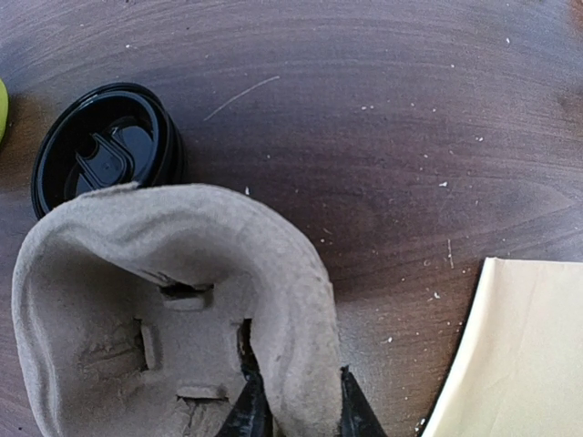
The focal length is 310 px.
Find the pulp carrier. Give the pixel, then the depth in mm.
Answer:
(174, 291), 99 mm

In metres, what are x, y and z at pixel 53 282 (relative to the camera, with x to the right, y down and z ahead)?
(-0.073, 0.016, 0.069)

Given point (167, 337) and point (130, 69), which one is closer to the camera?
point (167, 337)

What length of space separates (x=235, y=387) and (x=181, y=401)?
0.078 ft

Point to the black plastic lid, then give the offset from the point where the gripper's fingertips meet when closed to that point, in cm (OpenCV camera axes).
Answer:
[101, 159], offset (-11.1, -9.0, 4.9)

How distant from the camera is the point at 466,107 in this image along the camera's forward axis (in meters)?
0.182

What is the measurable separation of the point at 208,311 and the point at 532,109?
26.4cm

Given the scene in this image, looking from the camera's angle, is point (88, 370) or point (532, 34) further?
point (532, 34)

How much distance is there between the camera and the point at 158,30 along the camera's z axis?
0.589ft

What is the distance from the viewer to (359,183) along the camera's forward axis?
177mm

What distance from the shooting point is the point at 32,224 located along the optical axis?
0.553ft

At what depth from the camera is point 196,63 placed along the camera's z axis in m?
0.179

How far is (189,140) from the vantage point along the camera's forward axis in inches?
6.91

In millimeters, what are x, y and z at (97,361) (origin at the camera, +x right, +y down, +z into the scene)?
(-69, 46, 82)

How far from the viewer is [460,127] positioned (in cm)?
18.1

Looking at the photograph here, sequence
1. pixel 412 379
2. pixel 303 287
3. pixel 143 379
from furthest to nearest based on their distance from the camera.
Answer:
pixel 412 379
pixel 143 379
pixel 303 287

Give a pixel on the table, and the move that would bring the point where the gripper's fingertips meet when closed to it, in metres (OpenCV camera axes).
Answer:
(364, 137), offset (0.039, -0.107, 0.085)

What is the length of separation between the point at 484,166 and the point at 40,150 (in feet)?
0.908

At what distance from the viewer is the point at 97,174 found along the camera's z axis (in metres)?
0.141

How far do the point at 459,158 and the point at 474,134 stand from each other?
0.024m
